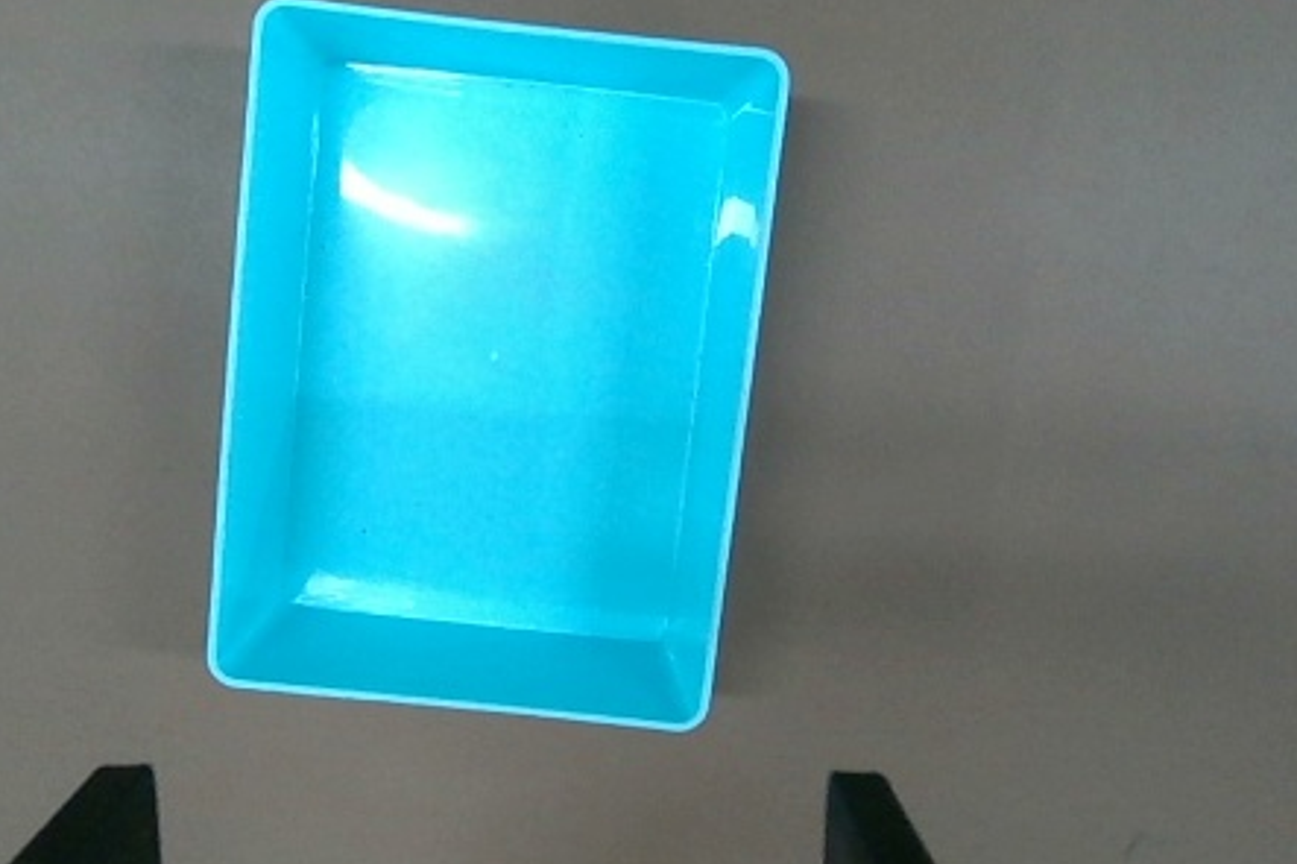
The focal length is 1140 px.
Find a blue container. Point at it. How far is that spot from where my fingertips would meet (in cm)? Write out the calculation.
Where the fingertips would meet: pixel (491, 837), depth ≈ 16.4 cm
Blue container: pixel (499, 265), depth ≈ 61.6 cm
Ahead = object depth - fingertip depth = 61.6 - 16.4 = 45.2 cm
Right of the fingertips ≈ -2.4 cm
Down from the fingertips ≈ -14.0 cm
Distance = sqrt(ahead^2 + right^2 + down^2) = sqrt(45.2^2 + (-2.4)^2 + (-14.0)^2) = 47.4 cm
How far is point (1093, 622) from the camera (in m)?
0.65
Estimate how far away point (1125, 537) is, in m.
0.64
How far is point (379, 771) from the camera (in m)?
0.65
